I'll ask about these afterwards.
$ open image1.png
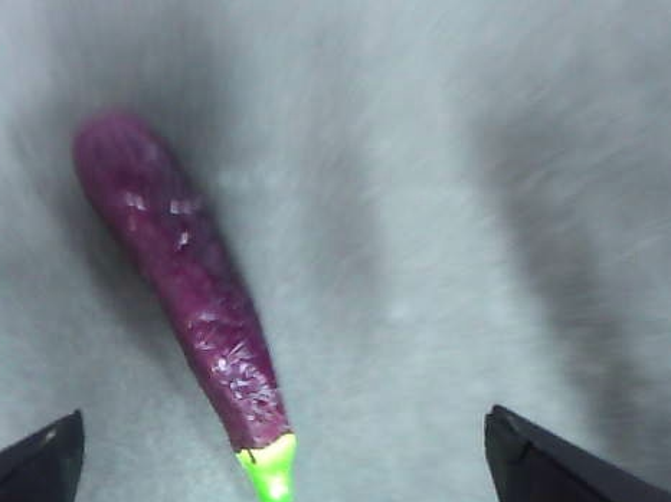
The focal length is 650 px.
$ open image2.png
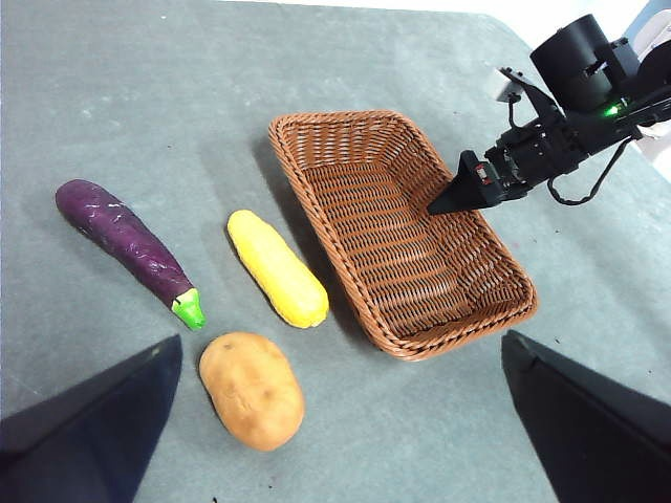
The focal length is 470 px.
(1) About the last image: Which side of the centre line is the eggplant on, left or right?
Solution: left
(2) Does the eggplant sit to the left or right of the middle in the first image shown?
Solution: left
